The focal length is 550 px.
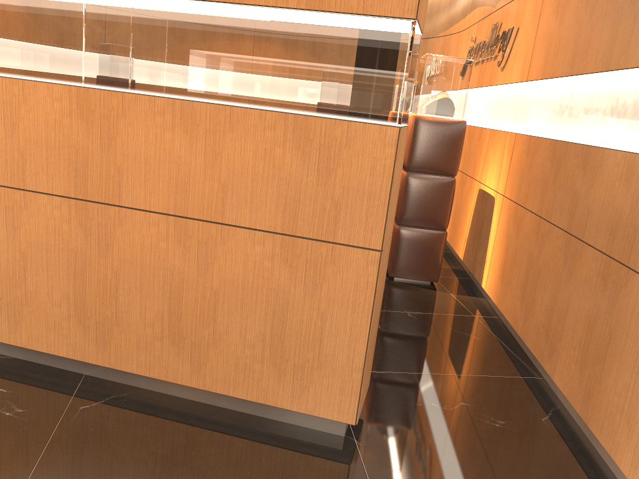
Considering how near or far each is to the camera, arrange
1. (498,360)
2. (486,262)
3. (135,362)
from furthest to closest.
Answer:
(486,262) → (498,360) → (135,362)

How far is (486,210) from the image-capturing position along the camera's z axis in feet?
16.5

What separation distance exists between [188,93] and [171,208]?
0.51 metres

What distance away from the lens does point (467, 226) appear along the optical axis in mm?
5632

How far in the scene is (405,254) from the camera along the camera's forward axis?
4997 mm

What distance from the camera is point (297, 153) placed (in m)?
2.31

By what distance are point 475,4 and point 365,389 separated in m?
5.50

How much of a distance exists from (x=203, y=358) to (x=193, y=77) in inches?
50.7

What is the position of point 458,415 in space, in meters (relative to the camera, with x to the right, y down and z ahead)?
(0.73, 0.93, 2.92)

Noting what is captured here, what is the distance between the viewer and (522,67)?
14.8 ft

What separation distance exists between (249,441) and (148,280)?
2.86 feet

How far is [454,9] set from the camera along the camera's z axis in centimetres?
748

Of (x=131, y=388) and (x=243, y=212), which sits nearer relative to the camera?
(x=243, y=212)

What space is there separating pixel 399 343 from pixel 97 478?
212cm

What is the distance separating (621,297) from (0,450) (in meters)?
2.79

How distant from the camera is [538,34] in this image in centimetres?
422

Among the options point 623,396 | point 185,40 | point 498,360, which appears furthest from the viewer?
point 498,360

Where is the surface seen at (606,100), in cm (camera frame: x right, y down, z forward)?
(156, -76, 300)

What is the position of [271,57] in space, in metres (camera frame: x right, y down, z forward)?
(-0.20, -0.74, 2.26)

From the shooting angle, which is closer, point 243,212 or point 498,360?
point 243,212

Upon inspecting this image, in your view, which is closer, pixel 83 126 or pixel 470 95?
pixel 83 126

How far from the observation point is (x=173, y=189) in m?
2.48

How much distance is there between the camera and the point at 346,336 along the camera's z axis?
8.00 feet
